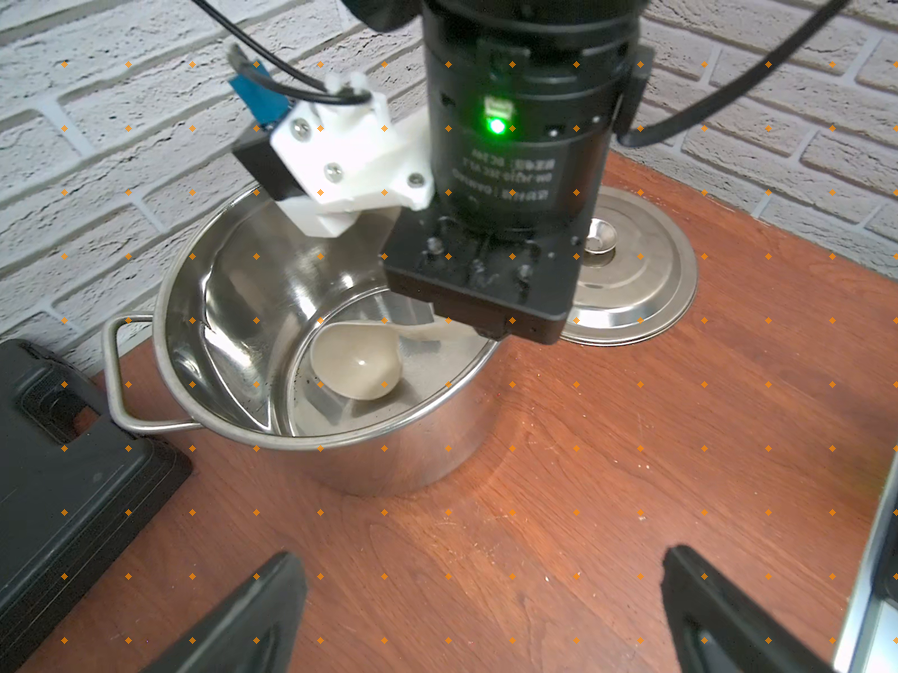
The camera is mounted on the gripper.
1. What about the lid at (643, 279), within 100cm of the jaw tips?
yes
